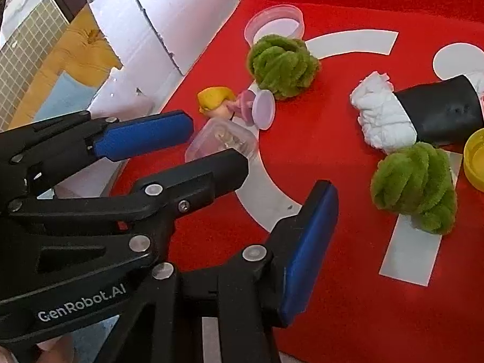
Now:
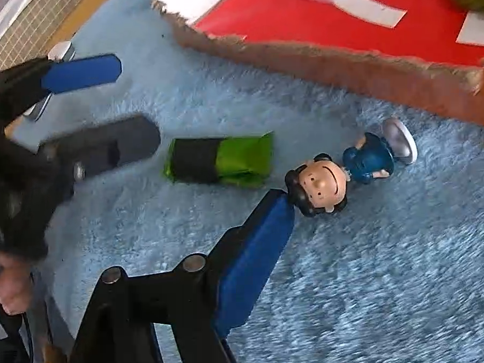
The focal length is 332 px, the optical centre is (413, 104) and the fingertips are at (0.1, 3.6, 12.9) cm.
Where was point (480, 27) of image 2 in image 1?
[414, 242]
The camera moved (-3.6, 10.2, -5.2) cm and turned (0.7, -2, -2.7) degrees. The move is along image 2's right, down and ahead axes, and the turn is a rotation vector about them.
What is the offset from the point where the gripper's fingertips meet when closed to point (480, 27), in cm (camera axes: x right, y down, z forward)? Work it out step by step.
Same point in image 1: (414, 242)
Lens distortion: small
Without the rotation = (414, 242) rotated by (-0.7, 2, 2.7) degrees = (419, 247)
Disparity in y = 247 − 27 = 220 px
Pixels from centre = 247 − 104 = 143 px
Depth = (focal length × move down − pixels from centre × move ahead) ÷ disparity = (332 × 10.2 − 143 × (-5.2)) ÷ 220 = (3386.4 − (-743.6)) ÷ 220 = 4130 ÷ 220 = 18.8 cm
Right of the camera ≈ 3.9 cm
Down from the camera ≈ -4.5 cm
Offset = (right, down, depth) − fingertips = (3.9, -4.5, 18.8) − (0.1, 3.6, 12.9) = (3.8, -8.1, 5.9) cm
Would closing now pinch that exact spot? no
